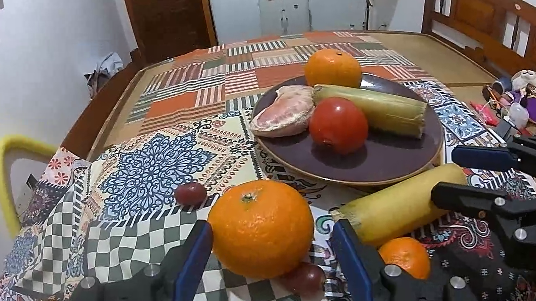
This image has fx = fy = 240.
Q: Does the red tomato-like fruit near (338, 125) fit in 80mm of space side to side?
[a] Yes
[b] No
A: a
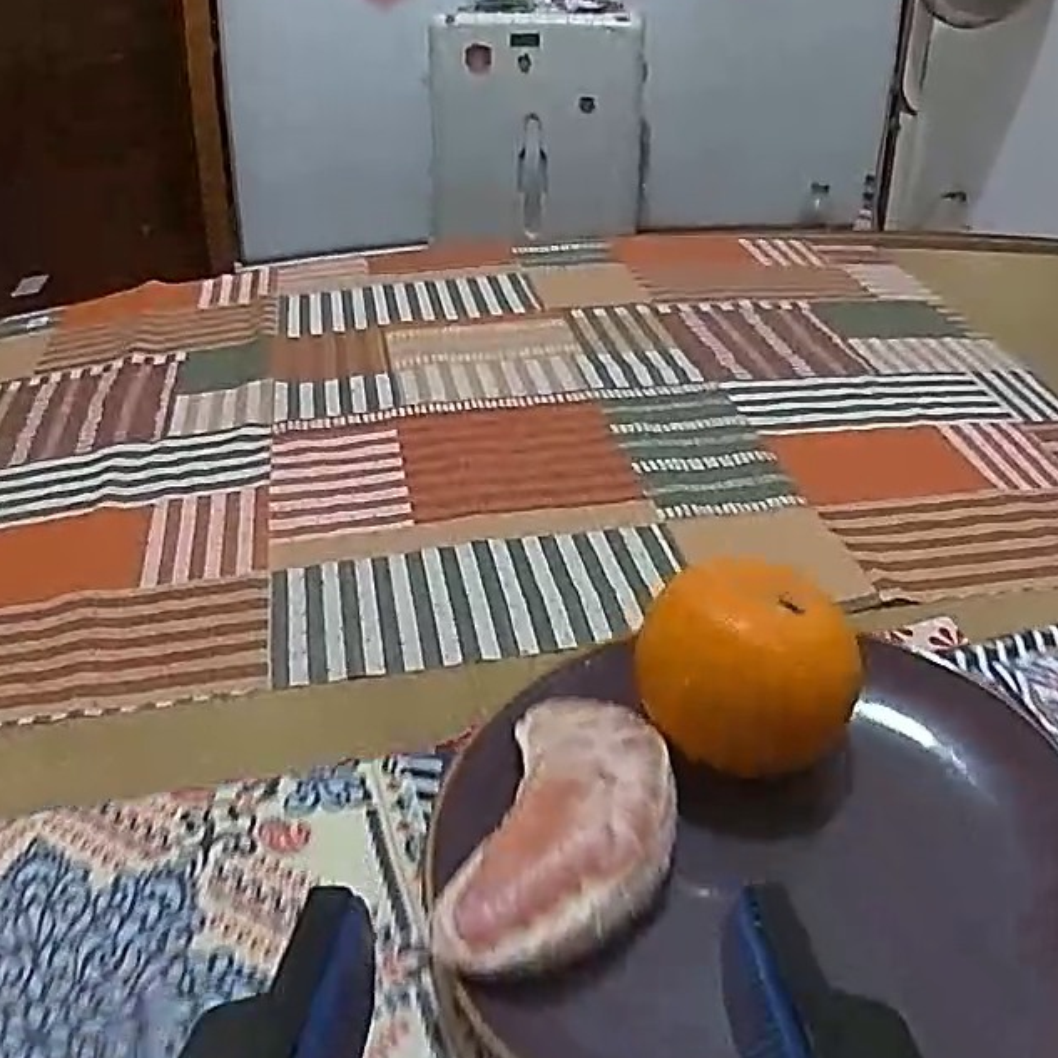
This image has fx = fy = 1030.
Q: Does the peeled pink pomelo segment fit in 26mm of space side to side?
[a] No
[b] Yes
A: a
